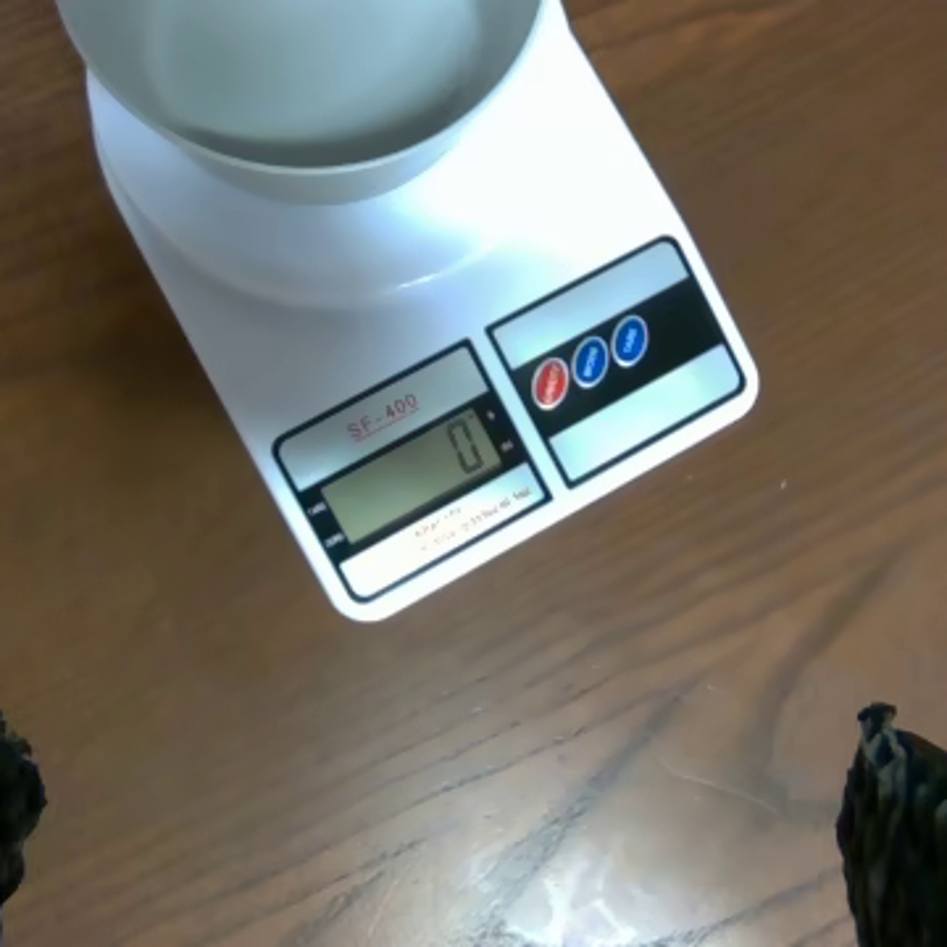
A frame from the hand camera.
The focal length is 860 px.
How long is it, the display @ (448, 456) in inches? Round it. I make the display @ (448, 456) about 2 inches.
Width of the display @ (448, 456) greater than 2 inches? No
